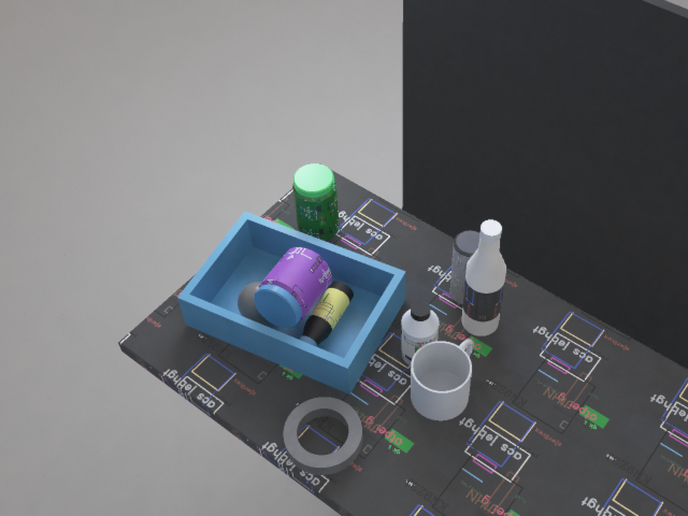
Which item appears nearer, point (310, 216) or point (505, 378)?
point (505, 378)

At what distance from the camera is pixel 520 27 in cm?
153.5

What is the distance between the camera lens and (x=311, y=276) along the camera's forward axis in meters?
1.393

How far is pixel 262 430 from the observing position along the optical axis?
4.464ft

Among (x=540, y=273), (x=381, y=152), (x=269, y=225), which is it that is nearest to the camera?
(x=269, y=225)

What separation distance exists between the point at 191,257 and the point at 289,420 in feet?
4.459

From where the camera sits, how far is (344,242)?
62.31 inches

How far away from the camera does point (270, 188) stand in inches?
109.73

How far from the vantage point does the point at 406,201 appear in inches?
82.62

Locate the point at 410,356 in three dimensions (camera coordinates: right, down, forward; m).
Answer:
(0.102, 0.152, 1.398)

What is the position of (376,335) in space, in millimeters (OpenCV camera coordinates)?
(51, 122, 1415)

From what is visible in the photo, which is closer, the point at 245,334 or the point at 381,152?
the point at 245,334

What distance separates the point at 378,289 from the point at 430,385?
0.627 feet

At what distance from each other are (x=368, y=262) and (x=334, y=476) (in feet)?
1.130

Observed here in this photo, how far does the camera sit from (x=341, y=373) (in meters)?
1.354

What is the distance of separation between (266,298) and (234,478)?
37.34 inches

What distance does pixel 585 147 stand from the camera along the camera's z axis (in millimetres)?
1615

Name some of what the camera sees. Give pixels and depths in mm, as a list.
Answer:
- jar (292, 287): 1368 mm
- mug (441, 375): 1399 mm
- bottle (484, 283): 1339 mm
